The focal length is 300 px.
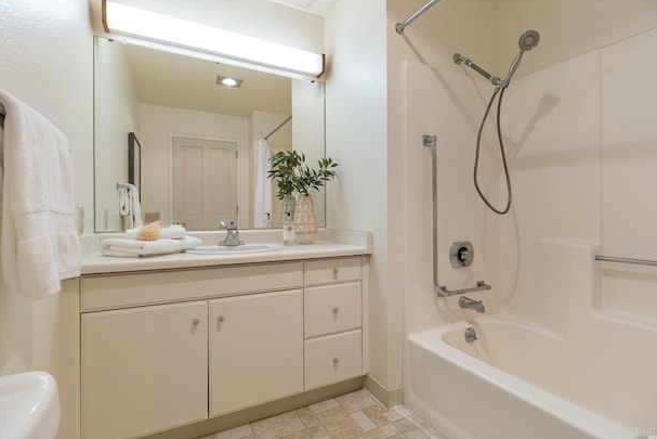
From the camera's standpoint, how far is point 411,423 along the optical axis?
1.44 metres

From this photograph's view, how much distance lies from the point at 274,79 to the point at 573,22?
169 centimetres

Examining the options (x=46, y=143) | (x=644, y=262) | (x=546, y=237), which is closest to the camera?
(x=46, y=143)

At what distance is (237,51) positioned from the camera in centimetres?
183

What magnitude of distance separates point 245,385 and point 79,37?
170cm

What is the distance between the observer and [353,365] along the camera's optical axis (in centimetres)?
163

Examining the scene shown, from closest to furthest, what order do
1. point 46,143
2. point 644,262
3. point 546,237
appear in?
1. point 46,143
2. point 644,262
3. point 546,237

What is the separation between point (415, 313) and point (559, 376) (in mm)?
742

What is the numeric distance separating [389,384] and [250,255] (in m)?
0.96

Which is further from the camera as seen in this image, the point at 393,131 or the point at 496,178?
the point at 496,178

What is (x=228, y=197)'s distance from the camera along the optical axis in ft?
6.20

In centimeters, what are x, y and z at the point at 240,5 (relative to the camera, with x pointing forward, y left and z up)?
(188, 55, 133)

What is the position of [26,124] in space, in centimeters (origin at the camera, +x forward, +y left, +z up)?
(62, 62, 20)

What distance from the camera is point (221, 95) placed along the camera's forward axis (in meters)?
1.85

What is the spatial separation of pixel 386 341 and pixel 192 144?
5.07ft

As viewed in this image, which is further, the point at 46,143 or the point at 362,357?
the point at 362,357

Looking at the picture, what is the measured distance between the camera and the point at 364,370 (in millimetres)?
1660

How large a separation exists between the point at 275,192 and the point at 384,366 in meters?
1.22

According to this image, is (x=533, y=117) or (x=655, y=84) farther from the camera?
(x=533, y=117)

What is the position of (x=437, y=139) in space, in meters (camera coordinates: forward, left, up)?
(1.65, -0.60, 0.44)

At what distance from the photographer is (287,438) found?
1342 millimetres

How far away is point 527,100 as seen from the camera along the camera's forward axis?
177 cm

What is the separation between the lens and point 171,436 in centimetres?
131
